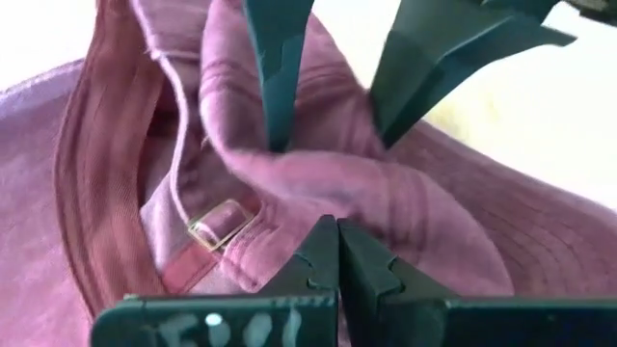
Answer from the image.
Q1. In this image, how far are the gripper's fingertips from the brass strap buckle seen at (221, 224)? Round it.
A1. Around 5 centimeters to the brass strap buckle seen at (221, 224).

